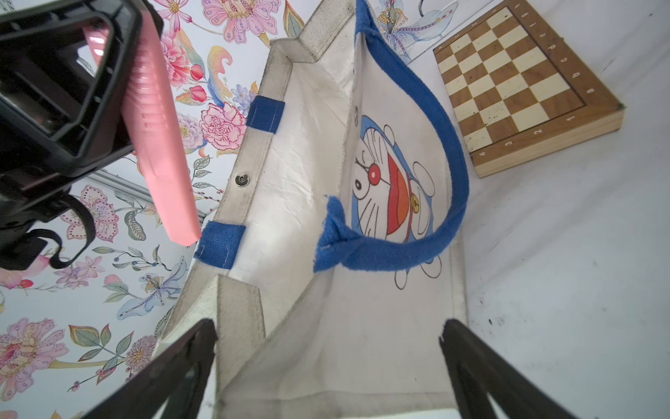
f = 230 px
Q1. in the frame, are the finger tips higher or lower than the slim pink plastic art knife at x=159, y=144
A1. lower

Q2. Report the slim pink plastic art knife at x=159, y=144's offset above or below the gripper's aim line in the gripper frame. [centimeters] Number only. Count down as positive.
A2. -5.2

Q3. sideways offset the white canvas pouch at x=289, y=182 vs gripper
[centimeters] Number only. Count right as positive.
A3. -4.5

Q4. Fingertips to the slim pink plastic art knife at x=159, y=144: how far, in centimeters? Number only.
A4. 14.3

